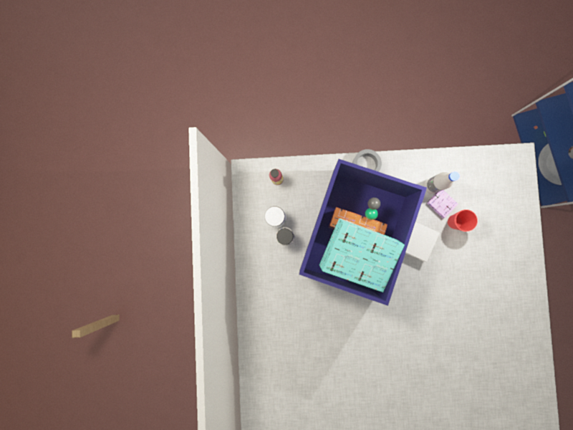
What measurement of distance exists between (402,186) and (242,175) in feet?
1.965

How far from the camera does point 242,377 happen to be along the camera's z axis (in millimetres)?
1470

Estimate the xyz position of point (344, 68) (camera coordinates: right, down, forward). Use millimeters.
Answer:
(321, -806, 2159)

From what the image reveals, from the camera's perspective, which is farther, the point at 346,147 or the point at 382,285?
the point at 346,147

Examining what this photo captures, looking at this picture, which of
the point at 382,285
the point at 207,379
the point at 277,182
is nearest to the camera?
the point at 207,379

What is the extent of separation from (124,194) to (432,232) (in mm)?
1619

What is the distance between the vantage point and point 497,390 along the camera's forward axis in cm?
142.5

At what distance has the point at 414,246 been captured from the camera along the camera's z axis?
1425mm

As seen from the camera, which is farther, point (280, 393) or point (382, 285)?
point (280, 393)

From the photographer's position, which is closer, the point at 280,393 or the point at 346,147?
the point at 280,393

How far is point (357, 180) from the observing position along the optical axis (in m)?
1.484

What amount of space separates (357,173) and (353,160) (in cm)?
11.6

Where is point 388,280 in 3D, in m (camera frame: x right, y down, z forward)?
(0.339, 0.217, 1.302)

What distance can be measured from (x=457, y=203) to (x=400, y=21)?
4.091 feet

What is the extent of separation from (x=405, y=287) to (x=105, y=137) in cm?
177.4

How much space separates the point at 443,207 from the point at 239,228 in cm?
76.6

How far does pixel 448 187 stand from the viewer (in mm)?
1333

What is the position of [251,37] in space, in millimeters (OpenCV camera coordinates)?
(-194, -991, 2195)

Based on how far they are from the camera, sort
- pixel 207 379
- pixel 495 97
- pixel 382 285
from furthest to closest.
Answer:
1. pixel 495 97
2. pixel 382 285
3. pixel 207 379

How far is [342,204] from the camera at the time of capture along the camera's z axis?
1491 millimetres

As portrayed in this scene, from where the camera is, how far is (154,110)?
219.3 cm

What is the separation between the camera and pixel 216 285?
128.5 cm

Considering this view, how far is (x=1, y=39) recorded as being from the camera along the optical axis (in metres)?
2.263
